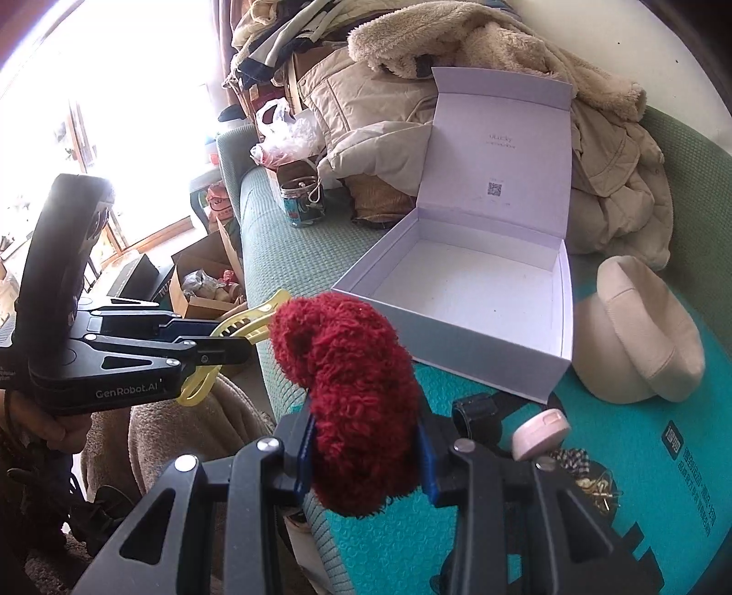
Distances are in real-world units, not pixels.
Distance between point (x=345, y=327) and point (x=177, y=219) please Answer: 233.5 cm
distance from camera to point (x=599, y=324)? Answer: 21.0 cm
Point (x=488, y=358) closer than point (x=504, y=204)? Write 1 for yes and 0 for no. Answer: 1
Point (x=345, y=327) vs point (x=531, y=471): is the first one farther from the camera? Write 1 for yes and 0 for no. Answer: 1
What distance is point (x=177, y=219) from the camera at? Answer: 176.4 cm
